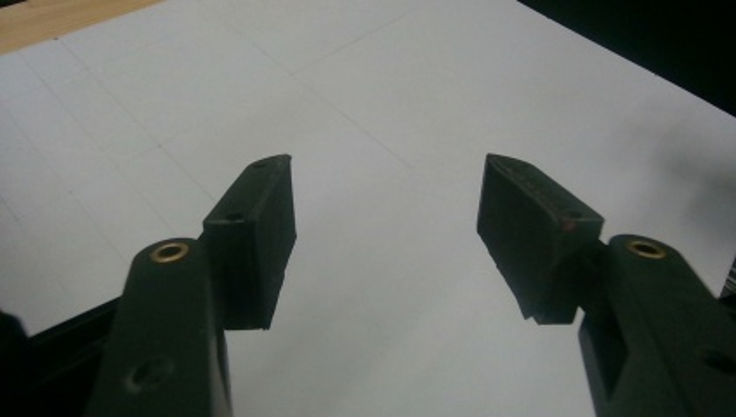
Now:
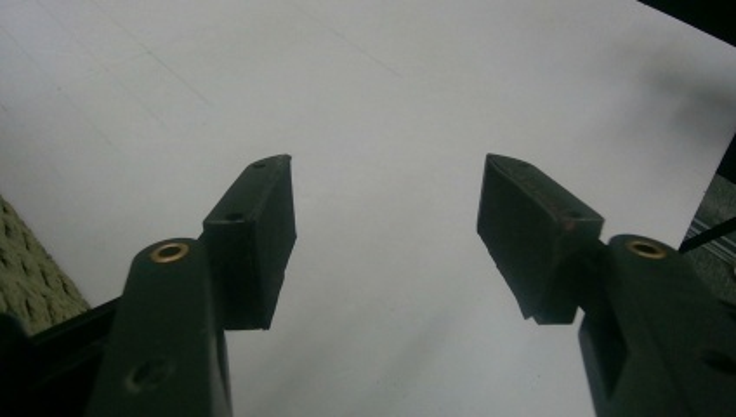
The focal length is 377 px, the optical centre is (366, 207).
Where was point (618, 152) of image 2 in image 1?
hidden
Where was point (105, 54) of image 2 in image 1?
[116, 152]
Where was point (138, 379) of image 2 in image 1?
on the gripper
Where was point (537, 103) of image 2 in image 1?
hidden
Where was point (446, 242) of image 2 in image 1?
[463, 368]
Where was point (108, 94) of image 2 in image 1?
[120, 200]
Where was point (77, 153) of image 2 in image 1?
[90, 273]
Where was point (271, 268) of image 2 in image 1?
on the gripper
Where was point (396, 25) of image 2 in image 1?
[408, 107]
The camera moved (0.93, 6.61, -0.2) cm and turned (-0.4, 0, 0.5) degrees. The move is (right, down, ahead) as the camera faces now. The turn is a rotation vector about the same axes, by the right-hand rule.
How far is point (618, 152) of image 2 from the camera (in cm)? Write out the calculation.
In image 1: hidden, so can't triangulate
Depth ≈ 25.9 cm
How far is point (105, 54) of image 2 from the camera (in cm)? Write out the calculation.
In image 1: (116, 152)
Lens distortion: small
Without the rotation = (116, 152) rotated by (0.4, 0, -0.5) degrees = (115, 151)
Parallax in y = 151 - 54 = 97 px
Pixels from centre = 151 - 207 = -56 px
Depth = (focal length * move down - pixels from centre * move ahead) / parallax = (377 * 6.61 - (-56) * (-0.2)) / 97 = (2491.97 - 11.2) / 97 = 2480.77 / 97 = 25.6 cm
